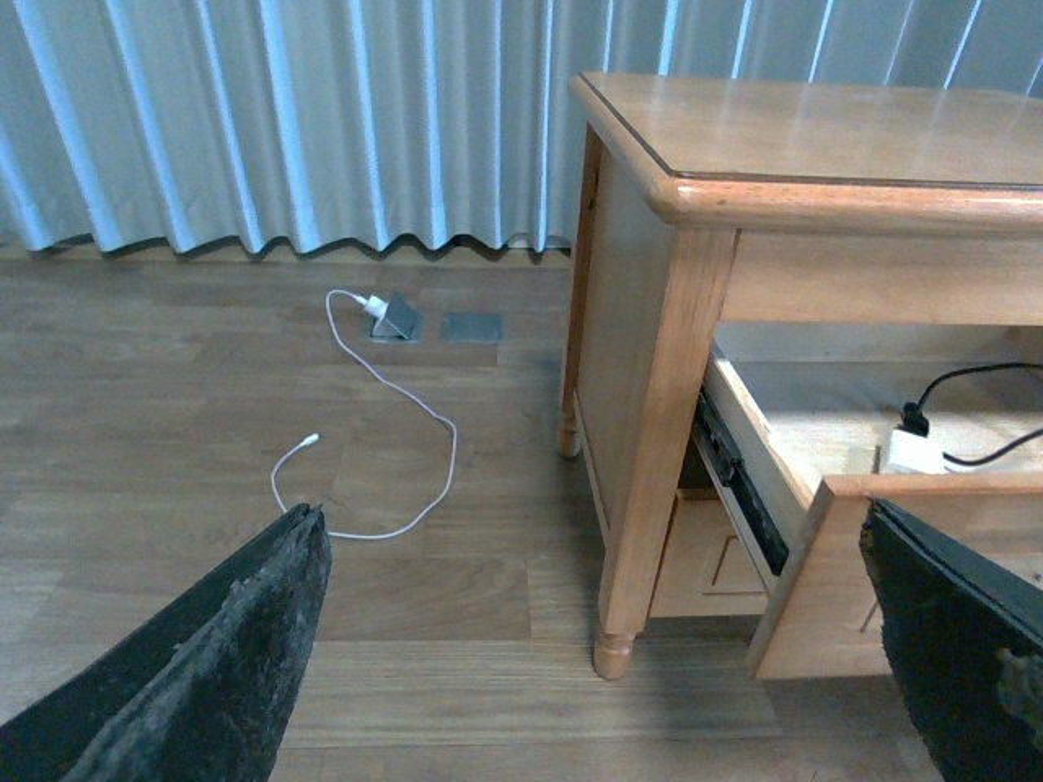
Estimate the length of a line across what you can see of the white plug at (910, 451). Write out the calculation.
True size ≈ 4.5 cm
Endpoints: (884, 451), (941, 451)
Apparent size = 941 - 884 = 57 px
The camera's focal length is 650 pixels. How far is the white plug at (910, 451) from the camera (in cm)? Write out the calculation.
Distance from the camera = focal length × true size / apparent size = 650 × 4.5 / 57 = 51.3 cm
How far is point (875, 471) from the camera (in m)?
0.480
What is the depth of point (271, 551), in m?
0.084
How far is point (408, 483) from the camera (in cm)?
92.1
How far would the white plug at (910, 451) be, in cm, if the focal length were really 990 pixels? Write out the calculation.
Distance from the camera = focal length × true size / apparent size = 990 × 4.5 / 57 = 78.2 cm
